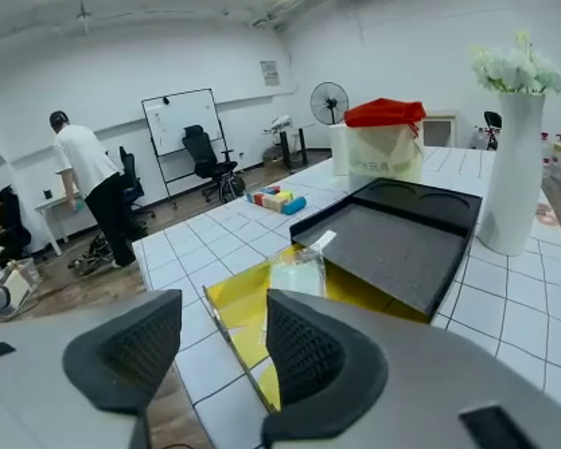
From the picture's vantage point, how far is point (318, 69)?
3.550 metres

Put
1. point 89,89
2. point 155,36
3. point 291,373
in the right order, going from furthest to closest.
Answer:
point 155,36, point 89,89, point 291,373

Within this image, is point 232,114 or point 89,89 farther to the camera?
point 232,114

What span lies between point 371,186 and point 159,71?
11.776 feet

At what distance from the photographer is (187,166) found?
3.033 meters

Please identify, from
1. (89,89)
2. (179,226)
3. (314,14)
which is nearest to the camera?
(179,226)

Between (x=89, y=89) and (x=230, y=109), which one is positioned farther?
(x=230, y=109)

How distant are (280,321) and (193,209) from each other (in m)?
2.874

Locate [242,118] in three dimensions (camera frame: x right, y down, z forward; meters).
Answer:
(-0.665, -2.043, 3.554)

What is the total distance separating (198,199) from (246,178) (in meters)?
1.016

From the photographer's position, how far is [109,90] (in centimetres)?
186.0

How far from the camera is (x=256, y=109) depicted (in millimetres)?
3692

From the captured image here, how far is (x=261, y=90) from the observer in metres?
3.630

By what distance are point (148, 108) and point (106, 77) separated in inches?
33.24

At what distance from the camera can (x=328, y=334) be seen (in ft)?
0.250

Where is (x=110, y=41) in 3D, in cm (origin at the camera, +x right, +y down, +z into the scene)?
(-240.0, -274.8, 156.9)

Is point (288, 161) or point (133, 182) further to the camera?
point (288, 161)

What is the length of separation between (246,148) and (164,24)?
9.114 feet

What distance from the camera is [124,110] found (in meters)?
2.112

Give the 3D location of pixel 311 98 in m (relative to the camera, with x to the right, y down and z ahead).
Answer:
(0.719, -2.440, 3.634)

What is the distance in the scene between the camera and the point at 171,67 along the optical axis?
2.354 m

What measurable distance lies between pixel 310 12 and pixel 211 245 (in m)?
5.018

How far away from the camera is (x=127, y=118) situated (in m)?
2.177
